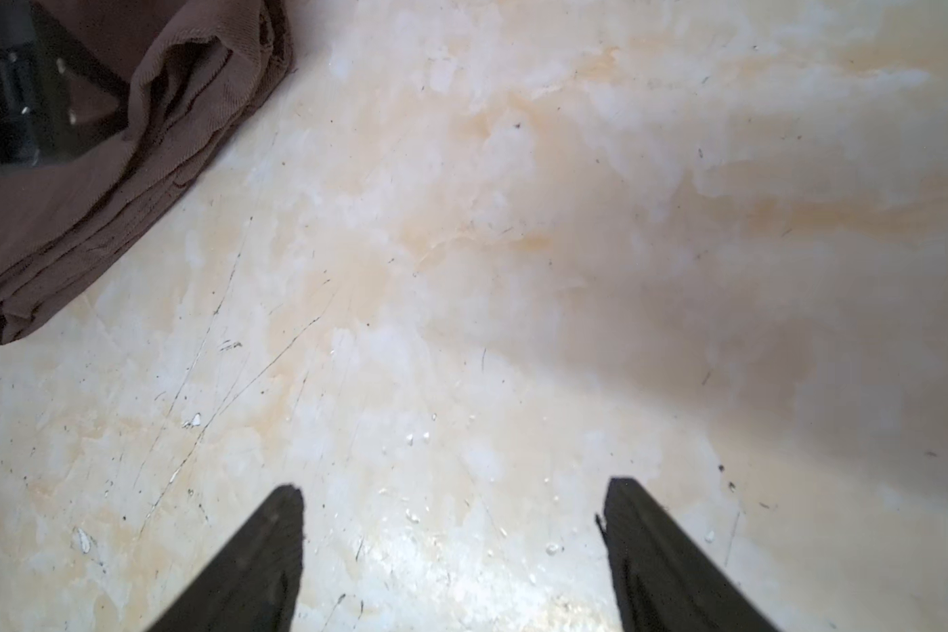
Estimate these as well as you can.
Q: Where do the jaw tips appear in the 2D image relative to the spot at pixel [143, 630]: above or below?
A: above
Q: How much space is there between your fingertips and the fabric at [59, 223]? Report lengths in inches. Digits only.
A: 12.8
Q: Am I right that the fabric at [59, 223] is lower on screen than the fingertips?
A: no
